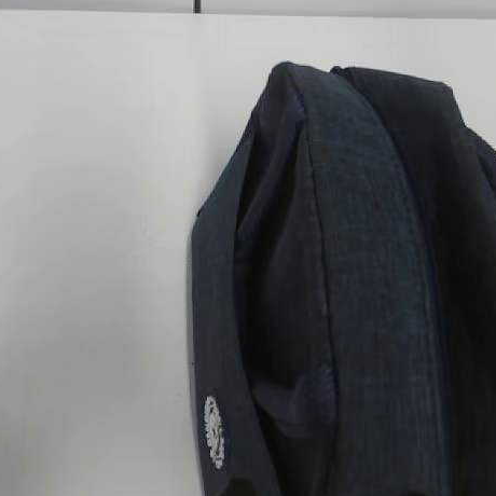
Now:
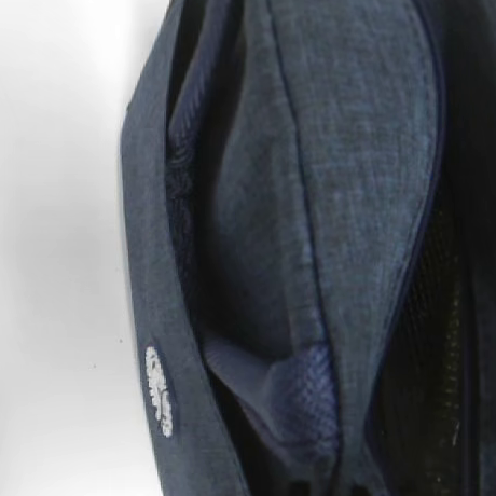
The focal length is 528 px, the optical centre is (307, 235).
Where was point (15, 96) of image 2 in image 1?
[117, 187]
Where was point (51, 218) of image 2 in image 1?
[131, 282]
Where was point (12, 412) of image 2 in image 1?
[76, 441]
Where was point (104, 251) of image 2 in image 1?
[168, 312]
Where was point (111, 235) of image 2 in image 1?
[176, 299]
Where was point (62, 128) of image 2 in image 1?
[148, 213]
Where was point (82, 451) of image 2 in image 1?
[129, 482]
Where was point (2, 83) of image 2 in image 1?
[109, 177]
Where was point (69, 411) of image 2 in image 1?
[123, 445]
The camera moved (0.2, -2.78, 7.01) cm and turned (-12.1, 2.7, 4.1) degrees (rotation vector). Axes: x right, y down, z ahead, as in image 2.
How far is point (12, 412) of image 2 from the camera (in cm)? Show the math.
In image 1: (76, 441)
Lens distortion: small
Corrected for the turn = (76, 441) rotated by (12.1, -2.7, -4.1) degrees = (72, 339)
Shift in y = 339 − 412 = -73 px
Pixels from centre = 339 − 235 = 104 px
Depth = (focal length × move down − pixels from centre × move ahead) / shift = (528 × (-2.78) − 104 × 7.01) / (-73) = (-1467.84 − 729.04) / (-73) = -2196.88 / (-73) = 30.1 cm
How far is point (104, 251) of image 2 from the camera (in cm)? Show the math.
In image 1: (168, 312)
Lens distortion: small
Corrected for the turn = (168, 312) rotated by (12.1, -2.7, -4.1) degrees = (144, 211)
Shift in x = 144 − 104 = 40 px
Pixels from centre = 144 − 307 = -163 px
Depth = (focal length × move right − pixels from centre × move ahead) / shift = (528 × 0.2 − (-163) × 7.01) / 40 = (105.6 − (-1142.63)) / 40 = 1248.23 / 40 = 31.2 cm
